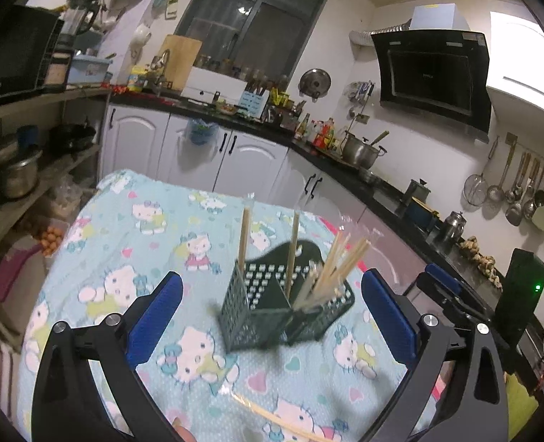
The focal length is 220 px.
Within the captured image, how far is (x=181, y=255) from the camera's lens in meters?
0.402

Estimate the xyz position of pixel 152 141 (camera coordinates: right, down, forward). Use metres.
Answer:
(-0.736, -0.485, 1.155)

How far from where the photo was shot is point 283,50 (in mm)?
1588

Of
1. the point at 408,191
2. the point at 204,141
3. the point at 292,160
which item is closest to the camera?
the point at 408,191

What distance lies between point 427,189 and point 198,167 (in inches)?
54.68

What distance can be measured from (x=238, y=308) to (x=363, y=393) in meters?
0.267

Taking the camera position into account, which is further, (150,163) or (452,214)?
(150,163)

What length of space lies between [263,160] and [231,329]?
1311 millimetres

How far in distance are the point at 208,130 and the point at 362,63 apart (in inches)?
65.90

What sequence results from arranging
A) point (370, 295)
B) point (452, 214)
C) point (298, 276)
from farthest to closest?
point (452, 214), point (298, 276), point (370, 295)

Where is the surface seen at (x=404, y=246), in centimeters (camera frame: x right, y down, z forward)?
(44.2, 8.9, 63.6)

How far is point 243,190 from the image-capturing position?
5.056 feet

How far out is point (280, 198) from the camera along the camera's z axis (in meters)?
1.483

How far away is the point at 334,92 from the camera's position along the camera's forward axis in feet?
5.956

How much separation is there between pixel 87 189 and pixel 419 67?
2022mm

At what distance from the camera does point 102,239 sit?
331mm

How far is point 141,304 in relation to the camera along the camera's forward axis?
0.074 metres

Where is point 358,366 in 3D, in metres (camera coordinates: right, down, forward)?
(0.156, 0.263, 0.312)

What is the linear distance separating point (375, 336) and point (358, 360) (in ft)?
0.300

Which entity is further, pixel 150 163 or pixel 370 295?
pixel 150 163

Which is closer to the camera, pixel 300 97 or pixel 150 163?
pixel 150 163

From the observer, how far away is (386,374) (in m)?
0.303

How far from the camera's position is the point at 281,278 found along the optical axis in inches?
12.77
